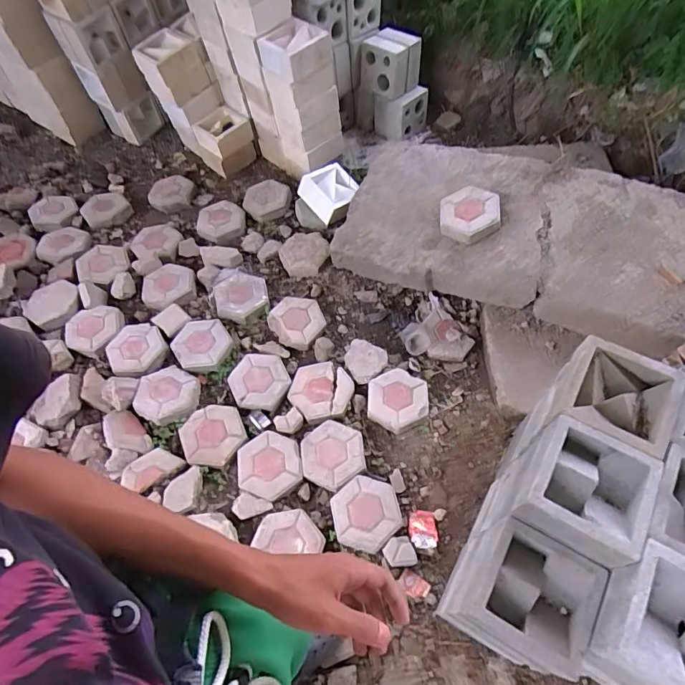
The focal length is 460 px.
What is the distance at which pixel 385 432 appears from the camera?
1.49m

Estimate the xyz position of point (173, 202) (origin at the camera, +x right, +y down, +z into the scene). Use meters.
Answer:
(-0.722, -0.596, 1.962)

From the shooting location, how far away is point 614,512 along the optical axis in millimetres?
853

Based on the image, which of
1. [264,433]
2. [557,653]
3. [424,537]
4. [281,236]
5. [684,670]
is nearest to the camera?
[684,670]

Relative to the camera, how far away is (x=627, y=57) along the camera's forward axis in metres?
1.72

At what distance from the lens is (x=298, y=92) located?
1.76 metres

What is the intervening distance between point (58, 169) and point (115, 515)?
220.0 centimetres

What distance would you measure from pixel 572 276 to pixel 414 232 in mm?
534

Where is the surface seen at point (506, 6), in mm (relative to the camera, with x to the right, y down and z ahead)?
(736, -1502, 2062)

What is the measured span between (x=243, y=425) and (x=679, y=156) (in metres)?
1.84

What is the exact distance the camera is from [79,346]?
5.290ft

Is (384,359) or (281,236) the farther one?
(281,236)

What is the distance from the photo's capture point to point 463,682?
45.94 inches

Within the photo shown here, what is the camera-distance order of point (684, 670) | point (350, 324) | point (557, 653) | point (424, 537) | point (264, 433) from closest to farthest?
point (684, 670), point (557, 653), point (424, 537), point (264, 433), point (350, 324)

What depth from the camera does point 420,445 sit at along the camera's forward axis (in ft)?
4.84

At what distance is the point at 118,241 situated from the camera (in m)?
1.91

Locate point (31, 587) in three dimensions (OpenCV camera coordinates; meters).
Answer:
(-0.150, 0.119, 0.223)

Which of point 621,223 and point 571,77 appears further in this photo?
point 571,77

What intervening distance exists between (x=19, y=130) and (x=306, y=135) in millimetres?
1398

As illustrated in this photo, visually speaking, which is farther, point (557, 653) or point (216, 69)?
point (216, 69)

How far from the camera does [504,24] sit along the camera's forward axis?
212.0cm

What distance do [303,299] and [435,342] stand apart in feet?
1.67

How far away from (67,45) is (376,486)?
1.94 metres
